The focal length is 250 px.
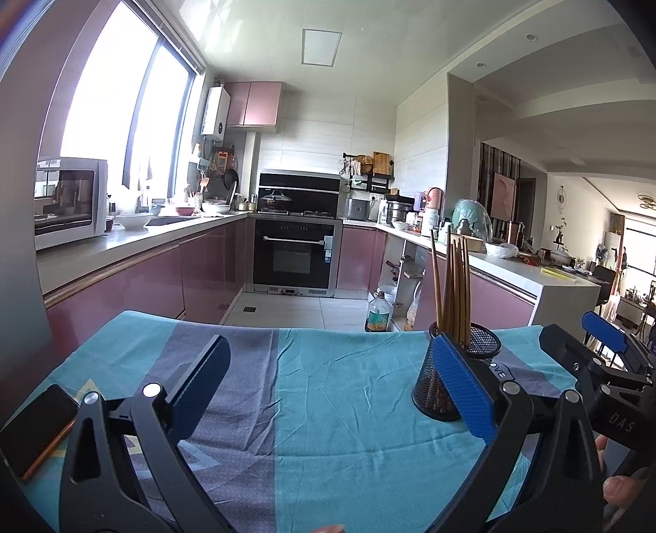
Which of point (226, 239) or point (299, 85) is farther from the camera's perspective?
point (299, 85)

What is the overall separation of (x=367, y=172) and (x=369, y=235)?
2.930 ft

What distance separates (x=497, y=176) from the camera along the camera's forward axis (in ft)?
9.838

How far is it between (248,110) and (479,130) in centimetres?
299.9

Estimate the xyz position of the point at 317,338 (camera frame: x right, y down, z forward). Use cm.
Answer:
(-2.0, 11.6, 38.6)

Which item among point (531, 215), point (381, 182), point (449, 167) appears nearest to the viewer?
point (449, 167)

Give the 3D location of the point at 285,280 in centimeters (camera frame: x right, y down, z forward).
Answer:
(-44.7, 15.9, 251.0)

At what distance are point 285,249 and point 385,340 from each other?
2.108 m

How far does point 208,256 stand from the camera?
52.53 inches

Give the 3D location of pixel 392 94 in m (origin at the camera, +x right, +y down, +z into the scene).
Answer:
(0.708, -1.950, 2.342)

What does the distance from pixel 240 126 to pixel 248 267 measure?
5.124 feet

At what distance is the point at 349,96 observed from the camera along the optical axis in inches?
101.41

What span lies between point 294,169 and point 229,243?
1385 millimetres

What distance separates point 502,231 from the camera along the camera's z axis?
10.632ft

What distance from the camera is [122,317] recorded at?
322 millimetres

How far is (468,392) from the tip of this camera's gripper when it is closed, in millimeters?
77

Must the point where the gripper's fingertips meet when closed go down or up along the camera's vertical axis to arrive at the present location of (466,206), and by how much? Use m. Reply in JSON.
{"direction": "up", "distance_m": 0.454}

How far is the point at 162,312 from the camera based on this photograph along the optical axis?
783 millimetres

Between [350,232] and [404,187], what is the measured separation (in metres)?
0.795

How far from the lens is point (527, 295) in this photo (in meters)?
0.642

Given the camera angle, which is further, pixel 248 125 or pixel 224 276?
pixel 248 125

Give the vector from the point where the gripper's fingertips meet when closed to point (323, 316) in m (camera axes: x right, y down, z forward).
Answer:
(-0.057, 0.414, 2.022)

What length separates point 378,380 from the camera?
30.7 cm

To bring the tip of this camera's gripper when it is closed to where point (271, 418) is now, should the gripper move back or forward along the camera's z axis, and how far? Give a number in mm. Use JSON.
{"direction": "forward", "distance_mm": 91}

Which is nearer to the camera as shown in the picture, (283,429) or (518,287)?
(283,429)

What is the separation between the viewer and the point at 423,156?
82.52 inches

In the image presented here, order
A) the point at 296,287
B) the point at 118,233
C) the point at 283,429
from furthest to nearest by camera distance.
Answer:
the point at 296,287, the point at 118,233, the point at 283,429
